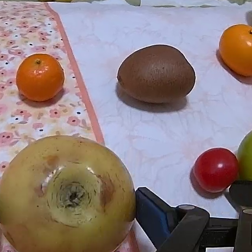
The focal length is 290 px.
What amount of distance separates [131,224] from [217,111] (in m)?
0.161

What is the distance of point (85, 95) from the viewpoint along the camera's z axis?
239mm

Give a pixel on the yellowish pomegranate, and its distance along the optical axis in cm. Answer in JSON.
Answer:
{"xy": [66, 200], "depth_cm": 11.7}

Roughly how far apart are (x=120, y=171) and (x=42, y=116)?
10.6 cm

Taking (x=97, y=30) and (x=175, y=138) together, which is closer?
(x=175, y=138)

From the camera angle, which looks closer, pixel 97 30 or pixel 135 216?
pixel 135 216

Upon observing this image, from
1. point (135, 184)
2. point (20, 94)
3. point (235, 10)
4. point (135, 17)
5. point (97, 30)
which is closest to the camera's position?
point (135, 184)

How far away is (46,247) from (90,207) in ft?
0.085

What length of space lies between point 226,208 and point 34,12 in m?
0.283

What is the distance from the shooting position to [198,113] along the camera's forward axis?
0.841 ft

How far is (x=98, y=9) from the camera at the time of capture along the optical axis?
328 mm

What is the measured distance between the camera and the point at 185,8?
1.252 ft

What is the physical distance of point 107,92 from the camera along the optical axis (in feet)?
0.805

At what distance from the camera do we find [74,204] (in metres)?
0.118

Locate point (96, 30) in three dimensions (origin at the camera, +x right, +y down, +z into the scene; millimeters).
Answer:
(-29, -100, 297)

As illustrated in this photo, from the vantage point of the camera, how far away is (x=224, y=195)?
0.211m

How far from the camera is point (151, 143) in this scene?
225mm

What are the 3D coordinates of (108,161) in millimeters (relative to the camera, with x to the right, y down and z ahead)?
(-8, 16, 132)
